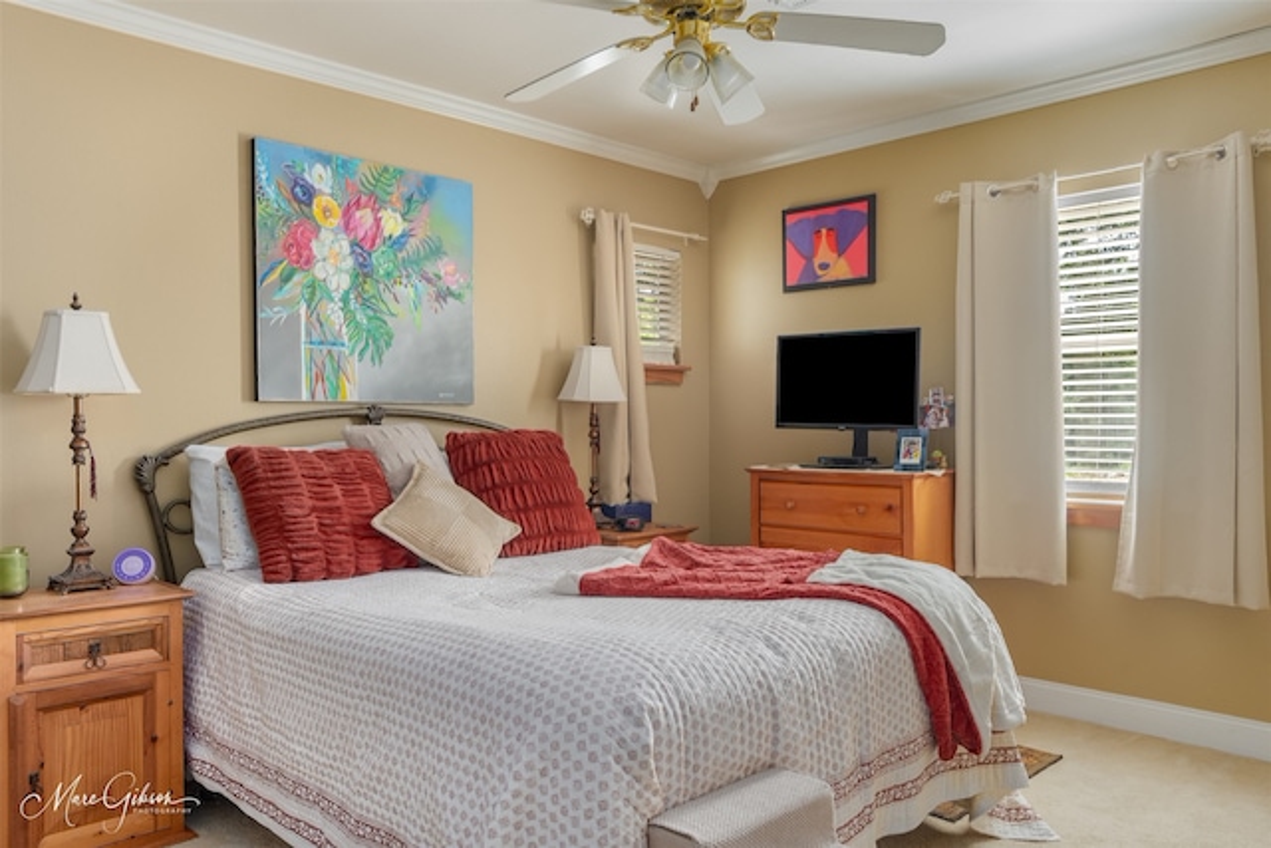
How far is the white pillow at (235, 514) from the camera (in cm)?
309.4
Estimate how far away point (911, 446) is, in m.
4.14
